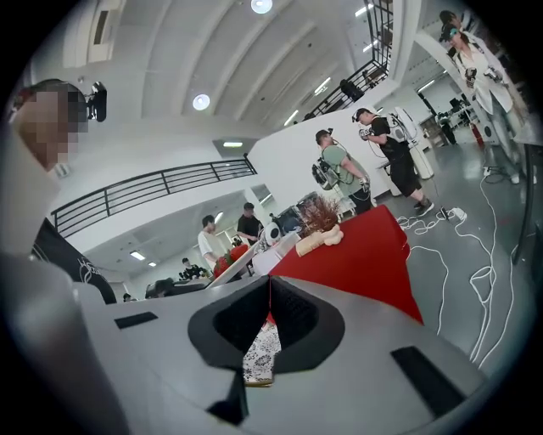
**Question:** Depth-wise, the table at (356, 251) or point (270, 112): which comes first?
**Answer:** the table at (356, 251)

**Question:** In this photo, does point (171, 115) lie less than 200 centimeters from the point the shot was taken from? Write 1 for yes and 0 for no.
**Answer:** 0

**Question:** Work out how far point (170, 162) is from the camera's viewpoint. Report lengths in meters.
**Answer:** The camera is 2.833 meters from point (170, 162).

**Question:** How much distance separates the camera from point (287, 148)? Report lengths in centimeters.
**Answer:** Somewhere near 342.5 centimeters.

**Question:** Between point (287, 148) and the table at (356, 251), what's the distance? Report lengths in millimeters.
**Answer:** ~3647 millimeters

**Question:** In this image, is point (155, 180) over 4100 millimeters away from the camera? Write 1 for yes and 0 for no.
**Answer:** 0

